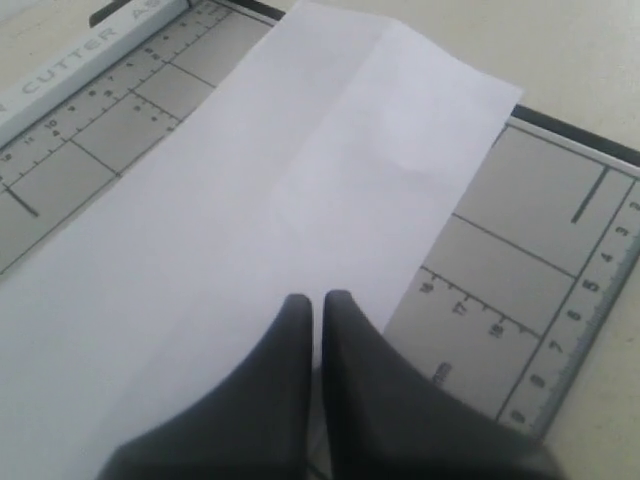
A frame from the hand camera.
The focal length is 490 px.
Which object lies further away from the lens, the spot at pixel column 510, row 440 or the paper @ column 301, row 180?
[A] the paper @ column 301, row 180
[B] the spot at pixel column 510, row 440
A
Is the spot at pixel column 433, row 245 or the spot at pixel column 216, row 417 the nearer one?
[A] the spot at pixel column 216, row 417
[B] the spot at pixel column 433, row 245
A
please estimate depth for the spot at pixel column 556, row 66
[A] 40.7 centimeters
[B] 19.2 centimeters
B
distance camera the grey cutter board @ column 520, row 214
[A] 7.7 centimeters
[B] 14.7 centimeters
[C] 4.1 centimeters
B
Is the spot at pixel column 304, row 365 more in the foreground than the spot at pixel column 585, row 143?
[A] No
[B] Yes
B
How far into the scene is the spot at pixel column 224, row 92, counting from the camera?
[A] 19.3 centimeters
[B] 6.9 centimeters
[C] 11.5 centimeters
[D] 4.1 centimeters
A
